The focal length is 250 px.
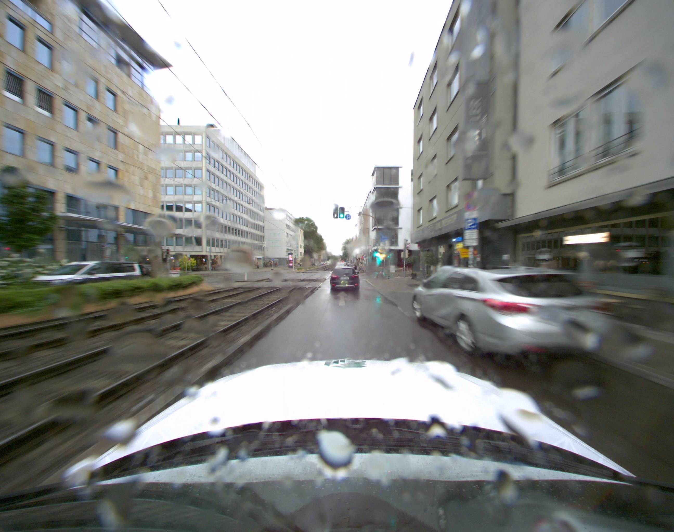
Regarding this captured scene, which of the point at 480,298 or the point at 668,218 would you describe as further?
the point at 668,218

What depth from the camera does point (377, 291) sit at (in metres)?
14.3

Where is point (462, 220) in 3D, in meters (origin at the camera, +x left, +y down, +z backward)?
(-4.34, -1.57, -9.02)

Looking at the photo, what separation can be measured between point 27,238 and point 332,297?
16518 millimetres

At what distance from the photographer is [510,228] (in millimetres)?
9936

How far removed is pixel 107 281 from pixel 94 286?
3.20 feet

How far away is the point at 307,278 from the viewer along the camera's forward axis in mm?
28471

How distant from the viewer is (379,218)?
4590cm

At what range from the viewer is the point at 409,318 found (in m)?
6.99

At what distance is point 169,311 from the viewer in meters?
8.59

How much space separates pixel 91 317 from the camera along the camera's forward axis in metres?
8.52

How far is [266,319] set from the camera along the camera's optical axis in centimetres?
655

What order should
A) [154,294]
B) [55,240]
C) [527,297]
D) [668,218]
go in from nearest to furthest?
[527,297]
[668,218]
[154,294]
[55,240]

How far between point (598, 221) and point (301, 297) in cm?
992

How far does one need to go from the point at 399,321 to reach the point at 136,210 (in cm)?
2913

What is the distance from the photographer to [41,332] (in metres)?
6.12

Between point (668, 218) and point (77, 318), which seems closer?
point (668, 218)

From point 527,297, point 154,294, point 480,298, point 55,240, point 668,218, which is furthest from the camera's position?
point 55,240

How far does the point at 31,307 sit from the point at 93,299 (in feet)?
5.68

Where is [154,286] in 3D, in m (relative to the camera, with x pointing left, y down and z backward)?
(8.69, 0.99, -11.72)

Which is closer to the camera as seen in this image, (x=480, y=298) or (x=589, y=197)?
(x=480, y=298)

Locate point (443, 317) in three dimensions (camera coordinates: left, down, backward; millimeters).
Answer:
(-2112, 1085, -5245)

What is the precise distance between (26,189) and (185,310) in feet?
40.3
